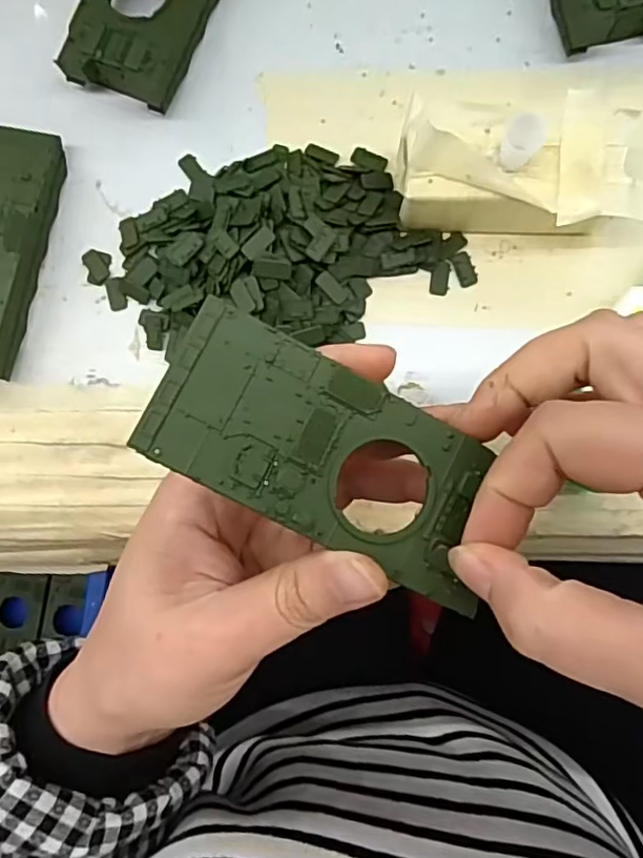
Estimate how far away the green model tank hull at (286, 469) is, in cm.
17.5
